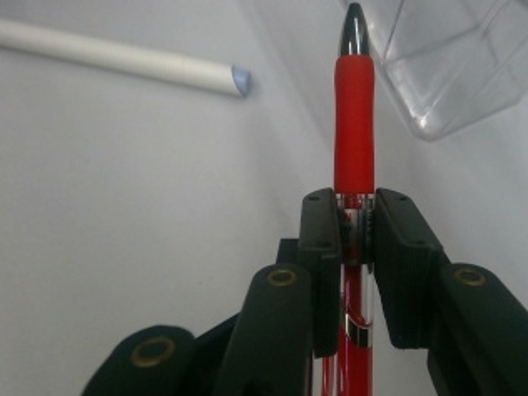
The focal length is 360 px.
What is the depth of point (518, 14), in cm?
9.0
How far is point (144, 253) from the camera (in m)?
0.155
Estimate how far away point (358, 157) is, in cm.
8.7
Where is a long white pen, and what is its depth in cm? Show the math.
Location: (166, 66)
Endpoints: (102, 68), (107, 40)
Apparent size = sqrt((107 - 102)**2 + (68 - 40)**2) = 28 px
Actual size ~ 1.3 cm
Depth = focal length * actual size / apparent size = 360 * 1.3 / 28 = 16.7 cm
